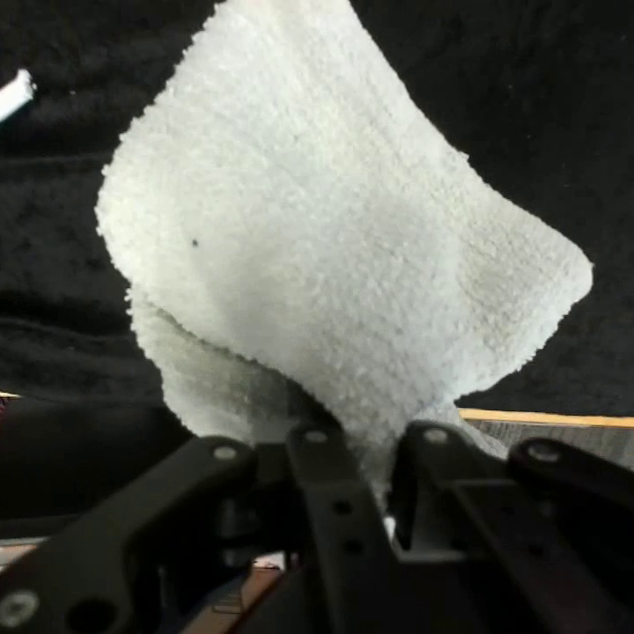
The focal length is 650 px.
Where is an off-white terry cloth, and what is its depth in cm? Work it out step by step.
Location: (335, 267)
Endpoints: (162, 379), (432, 127)
Apparent size = sqrt((432 - 162)^2 + (379 - 127)^2) = 369 px
Real size ≈ 8.6 cm
Depth = focal length * real size / apparent size = 650 * 8.6 / 369 = 15.1 cm
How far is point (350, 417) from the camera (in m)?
0.136
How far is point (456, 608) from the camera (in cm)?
8.5
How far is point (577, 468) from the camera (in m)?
0.116
